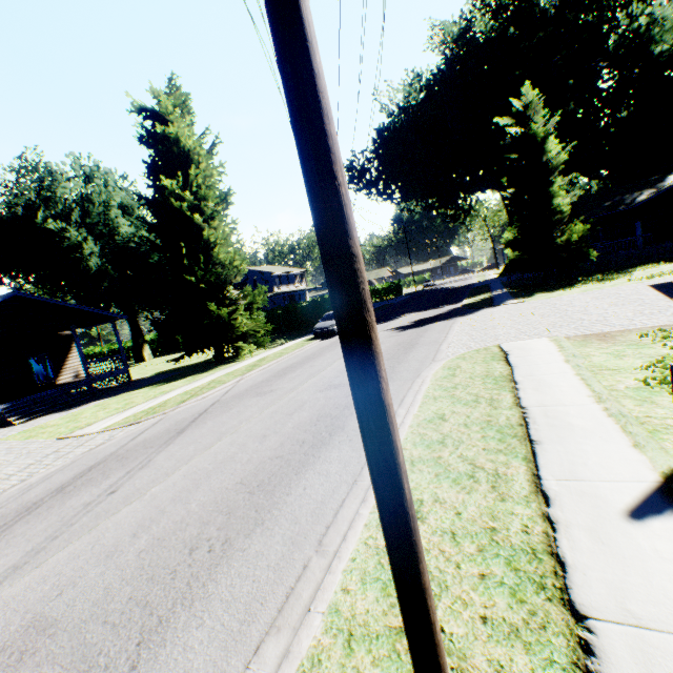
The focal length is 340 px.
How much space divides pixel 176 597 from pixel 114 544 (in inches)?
76.2

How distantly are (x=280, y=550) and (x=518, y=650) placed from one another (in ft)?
8.54

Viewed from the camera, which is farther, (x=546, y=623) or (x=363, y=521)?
(x=363, y=521)

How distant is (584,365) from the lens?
775cm

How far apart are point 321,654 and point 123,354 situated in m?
25.2

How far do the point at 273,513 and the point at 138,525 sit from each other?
2.29m

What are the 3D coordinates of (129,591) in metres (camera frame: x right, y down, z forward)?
(-2.41, 2.97, 3.92)

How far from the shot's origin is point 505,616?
2.63 metres

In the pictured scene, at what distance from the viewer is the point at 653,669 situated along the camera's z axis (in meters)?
2.13

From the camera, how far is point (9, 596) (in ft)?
14.0

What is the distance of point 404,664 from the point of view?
96.9 inches

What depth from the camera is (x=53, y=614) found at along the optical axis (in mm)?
3824

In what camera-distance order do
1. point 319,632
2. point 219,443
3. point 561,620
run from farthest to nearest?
point 219,443 → point 319,632 → point 561,620

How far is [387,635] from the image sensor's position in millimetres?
2686

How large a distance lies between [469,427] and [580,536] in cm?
264

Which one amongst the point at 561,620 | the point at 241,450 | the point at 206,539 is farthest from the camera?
the point at 241,450

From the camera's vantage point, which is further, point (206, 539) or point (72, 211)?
point (72, 211)

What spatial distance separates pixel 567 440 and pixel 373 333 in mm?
4604

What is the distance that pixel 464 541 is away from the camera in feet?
11.3

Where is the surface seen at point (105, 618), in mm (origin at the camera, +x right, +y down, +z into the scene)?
(-2473, 3025, 3605)

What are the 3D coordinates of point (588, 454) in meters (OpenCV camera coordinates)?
(3.27, 1.54, 4.38)

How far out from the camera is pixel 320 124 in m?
1.60
